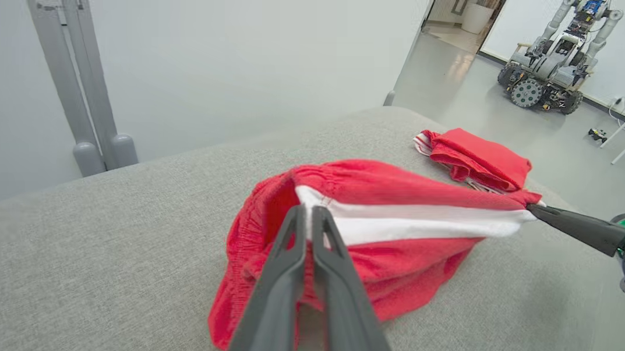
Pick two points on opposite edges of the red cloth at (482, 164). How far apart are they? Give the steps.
Real size ≈ 15.8 cm
Edges: (430, 143), (524, 181)
Size in pixels = √((524 - 430)² + (181 - 143)²) = 101 px
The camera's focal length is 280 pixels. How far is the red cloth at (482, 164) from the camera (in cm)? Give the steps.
Depth = focal length × real size / size in pixels = 280 × 15.8 / 101 = 43.8 cm
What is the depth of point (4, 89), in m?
0.415
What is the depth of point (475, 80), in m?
2.770
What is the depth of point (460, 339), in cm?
25.2
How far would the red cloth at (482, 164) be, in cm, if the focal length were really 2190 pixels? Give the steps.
Depth = focal length × real size / size in pixels = 2190 × 15.8 / 101 = 342.6 cm
